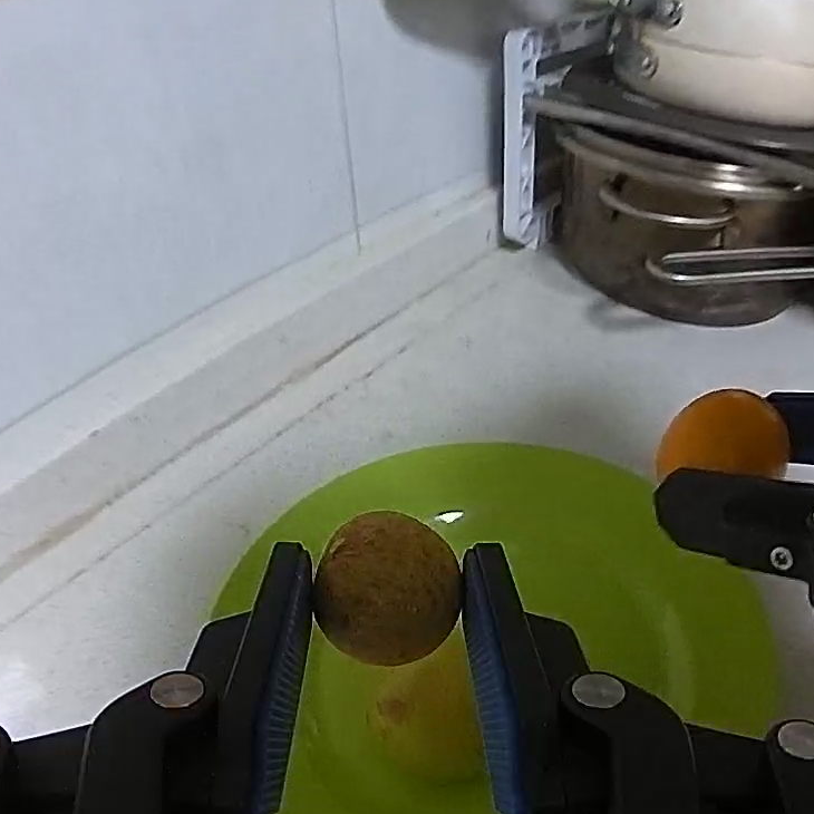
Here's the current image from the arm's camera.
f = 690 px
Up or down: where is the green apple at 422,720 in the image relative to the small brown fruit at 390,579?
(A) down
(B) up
A
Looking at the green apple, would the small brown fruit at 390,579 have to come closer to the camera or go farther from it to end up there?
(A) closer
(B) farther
B
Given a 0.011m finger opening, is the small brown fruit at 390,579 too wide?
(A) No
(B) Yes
B
